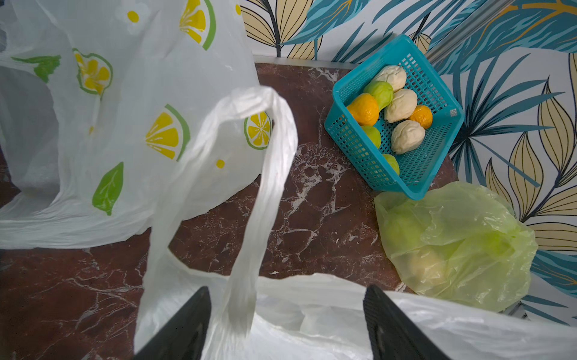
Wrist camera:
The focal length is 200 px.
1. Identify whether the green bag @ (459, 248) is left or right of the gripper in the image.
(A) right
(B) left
A
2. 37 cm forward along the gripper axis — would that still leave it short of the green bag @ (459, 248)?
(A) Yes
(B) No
B
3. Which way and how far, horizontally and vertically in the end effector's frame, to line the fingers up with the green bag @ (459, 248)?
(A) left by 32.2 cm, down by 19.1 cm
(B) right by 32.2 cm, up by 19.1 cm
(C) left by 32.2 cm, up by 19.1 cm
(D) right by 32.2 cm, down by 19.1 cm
D
